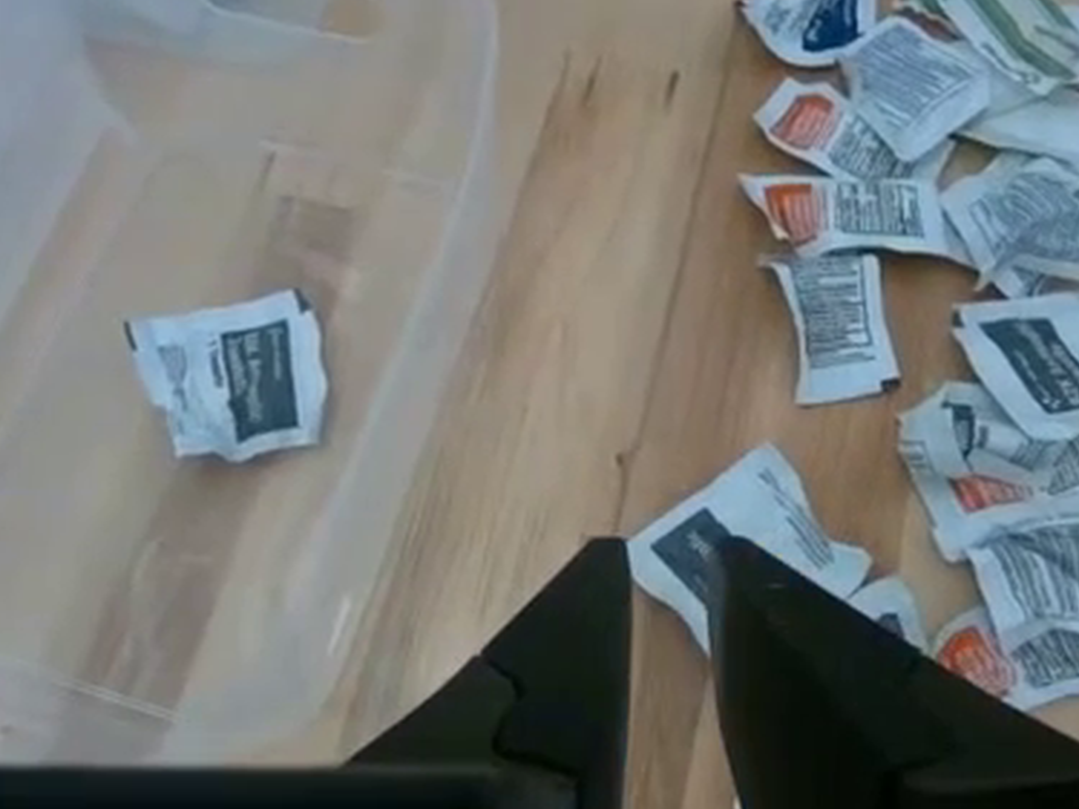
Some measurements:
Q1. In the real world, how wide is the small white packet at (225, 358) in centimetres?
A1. 4.8 cm

